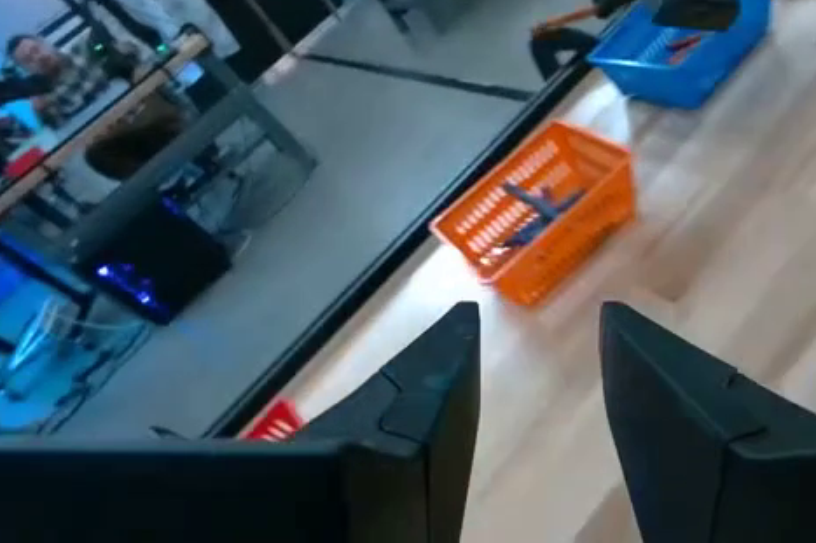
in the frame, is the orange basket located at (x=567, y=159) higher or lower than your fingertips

Higher

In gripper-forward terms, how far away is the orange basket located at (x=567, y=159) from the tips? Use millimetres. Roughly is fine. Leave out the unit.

417

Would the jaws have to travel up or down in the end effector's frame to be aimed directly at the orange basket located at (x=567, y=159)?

down

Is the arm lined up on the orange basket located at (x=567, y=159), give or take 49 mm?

No

